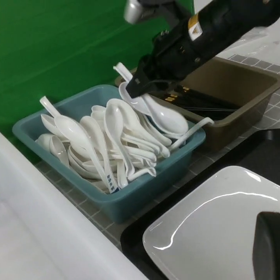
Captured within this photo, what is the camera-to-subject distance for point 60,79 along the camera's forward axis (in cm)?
71.1

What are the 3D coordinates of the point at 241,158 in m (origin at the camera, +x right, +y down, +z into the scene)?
(0.191, 0.034, 0.655)

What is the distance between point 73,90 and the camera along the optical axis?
0.74 metres

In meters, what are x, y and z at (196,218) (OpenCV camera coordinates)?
(0.089, 0.122, 0.547)

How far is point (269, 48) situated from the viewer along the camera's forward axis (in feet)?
3.40

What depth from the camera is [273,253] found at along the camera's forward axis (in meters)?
0.09

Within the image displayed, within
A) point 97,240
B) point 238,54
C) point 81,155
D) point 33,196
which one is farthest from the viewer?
point 238,54

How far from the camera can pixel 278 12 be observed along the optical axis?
1.273 ft

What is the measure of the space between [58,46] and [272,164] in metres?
0.46

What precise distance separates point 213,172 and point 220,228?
128mm

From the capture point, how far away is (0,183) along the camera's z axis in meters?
0.60

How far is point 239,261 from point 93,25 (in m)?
0.51

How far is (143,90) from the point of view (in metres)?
0.50

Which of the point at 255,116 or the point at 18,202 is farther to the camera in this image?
the point at 255,116

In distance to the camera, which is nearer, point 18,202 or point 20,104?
point 18,202

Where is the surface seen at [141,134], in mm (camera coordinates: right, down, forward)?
(3, -10, 604)

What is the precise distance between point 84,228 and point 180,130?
29.3cm

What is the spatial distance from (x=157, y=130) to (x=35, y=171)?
0.818 ft

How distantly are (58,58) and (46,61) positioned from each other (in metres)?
0.03

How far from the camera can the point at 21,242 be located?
1.809 feet

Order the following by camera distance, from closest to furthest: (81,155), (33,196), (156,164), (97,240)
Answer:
(97,240) < (33,196) < (156,164) < (81,155)

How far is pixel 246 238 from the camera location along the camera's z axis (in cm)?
50.5

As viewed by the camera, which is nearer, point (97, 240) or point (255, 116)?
point (97, 240)
